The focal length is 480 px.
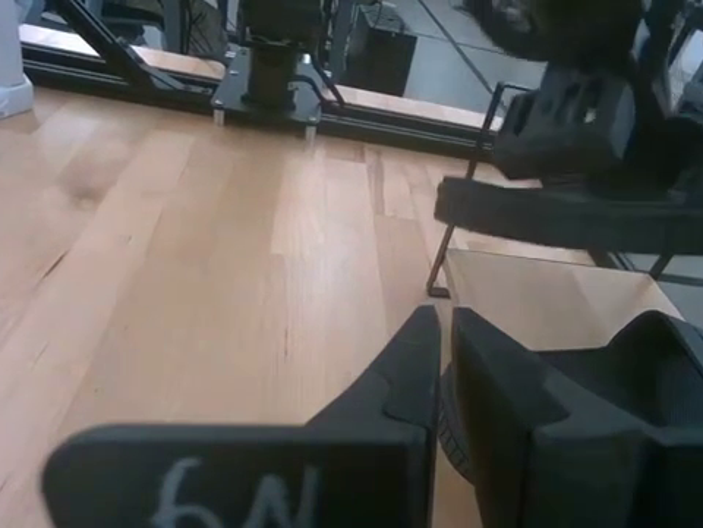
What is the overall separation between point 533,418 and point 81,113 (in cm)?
58.0

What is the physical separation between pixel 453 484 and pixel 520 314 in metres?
0.126

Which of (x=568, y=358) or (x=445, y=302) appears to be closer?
(x=568, y=358)

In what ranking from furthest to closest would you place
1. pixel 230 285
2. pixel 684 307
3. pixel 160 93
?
pixel 684 307 > pixel 160 93 > pixel 230 285

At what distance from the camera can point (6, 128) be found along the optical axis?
475 millimetres

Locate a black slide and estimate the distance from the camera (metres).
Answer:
(662, 198), 0.241 metres

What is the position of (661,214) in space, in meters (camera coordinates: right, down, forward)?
(0.161, -0.026, 0.234)

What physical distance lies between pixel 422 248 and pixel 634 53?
10.46 inches

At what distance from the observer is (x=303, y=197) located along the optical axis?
48.0 centimetres

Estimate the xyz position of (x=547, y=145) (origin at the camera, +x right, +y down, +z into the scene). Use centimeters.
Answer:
(8.1, -4.9, 19.2)

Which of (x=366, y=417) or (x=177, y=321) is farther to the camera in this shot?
(x=177, y=321)

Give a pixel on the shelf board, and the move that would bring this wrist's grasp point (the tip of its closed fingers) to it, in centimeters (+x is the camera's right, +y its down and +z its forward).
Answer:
(545, 286), offset (13.1, -0.1, 25.5)

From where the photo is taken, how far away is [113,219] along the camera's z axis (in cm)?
40.1

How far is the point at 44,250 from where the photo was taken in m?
0.362

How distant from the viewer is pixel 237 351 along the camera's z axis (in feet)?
1.057

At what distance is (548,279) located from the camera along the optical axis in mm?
371

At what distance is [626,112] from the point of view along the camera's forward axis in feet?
0.602

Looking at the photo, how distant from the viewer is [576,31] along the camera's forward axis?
20.7 cm

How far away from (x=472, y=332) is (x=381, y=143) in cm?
54.2
